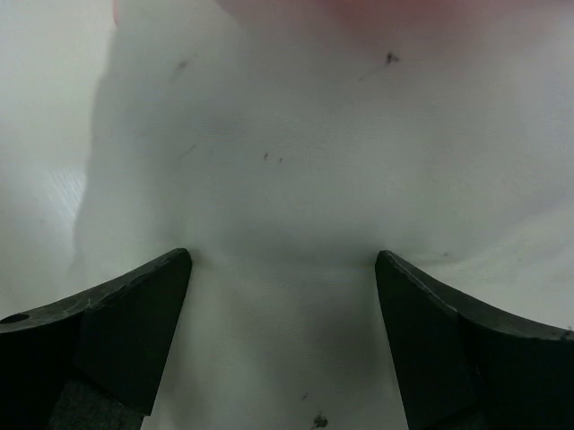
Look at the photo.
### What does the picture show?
Two black gripper fingers are in front of a blurry, pale grey-white surface with a few dark specks.

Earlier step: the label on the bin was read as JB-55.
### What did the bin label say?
The bin label said JB-55.

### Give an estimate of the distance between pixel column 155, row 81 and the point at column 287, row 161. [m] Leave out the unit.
0.060

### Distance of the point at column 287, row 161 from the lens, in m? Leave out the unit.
0.141

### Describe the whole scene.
A pale, greyish-white surface fills most of the blurry view, with a few small dark specks on it. Two black gripper fingers reach in from the lower left and lower right, with nothing clearly held between them. A soft pinkish-red area shows along the top edge.

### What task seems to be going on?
The open gripper seems to be near a pale surface, but the exact task isn't clear.

